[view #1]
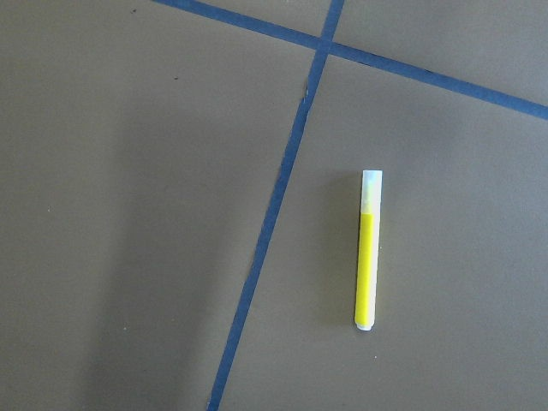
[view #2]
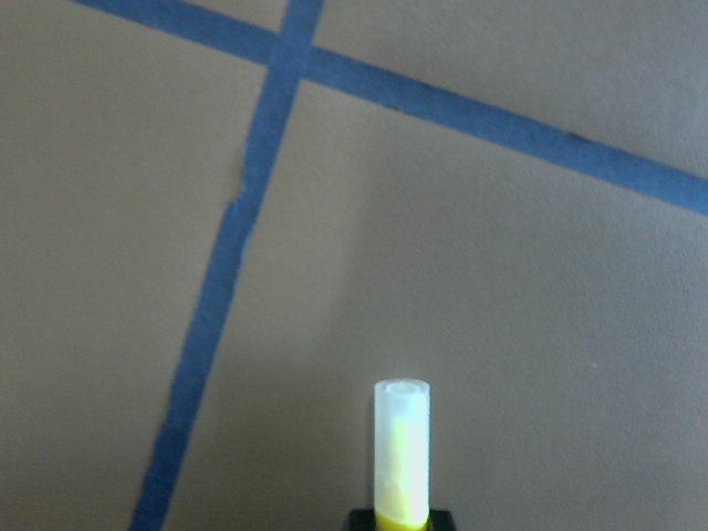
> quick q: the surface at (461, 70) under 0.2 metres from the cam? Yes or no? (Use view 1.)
No
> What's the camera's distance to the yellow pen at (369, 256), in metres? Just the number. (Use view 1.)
0.328
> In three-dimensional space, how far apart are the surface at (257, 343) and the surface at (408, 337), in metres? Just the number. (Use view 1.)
0.129
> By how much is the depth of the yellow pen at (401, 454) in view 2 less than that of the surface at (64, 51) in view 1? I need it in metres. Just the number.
0.192
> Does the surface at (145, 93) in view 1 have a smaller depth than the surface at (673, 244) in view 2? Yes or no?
No
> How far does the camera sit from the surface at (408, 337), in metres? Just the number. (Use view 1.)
0.338
